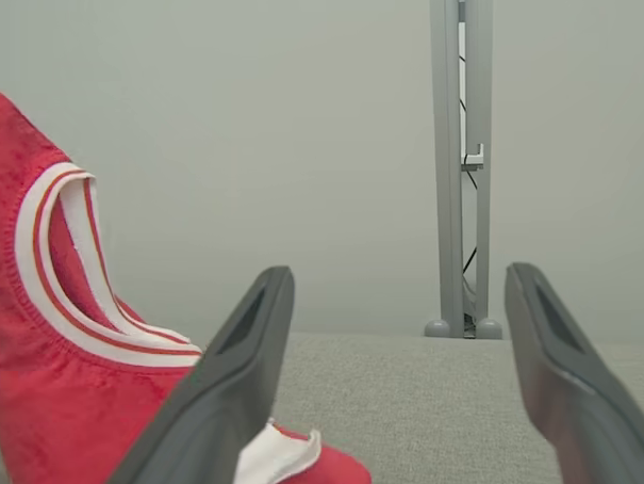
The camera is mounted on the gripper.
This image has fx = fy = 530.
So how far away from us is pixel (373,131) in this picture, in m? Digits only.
0.694
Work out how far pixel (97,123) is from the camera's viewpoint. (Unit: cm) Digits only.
79.4
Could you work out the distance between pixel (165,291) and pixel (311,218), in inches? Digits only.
10.8
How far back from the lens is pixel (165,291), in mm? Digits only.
861
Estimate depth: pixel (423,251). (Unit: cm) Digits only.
73.1
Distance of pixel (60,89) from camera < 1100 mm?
yes
